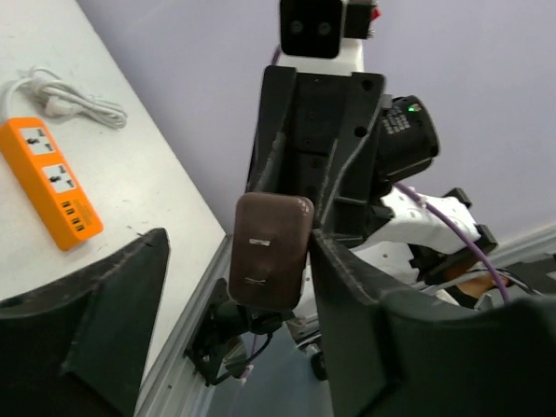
Forward gap along the gripper's pointing direction between gripper tips and the orange power strip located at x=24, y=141?
approx. 0.221 m
Identify whether the orange power strip is left or right of the gripper in the image.
left
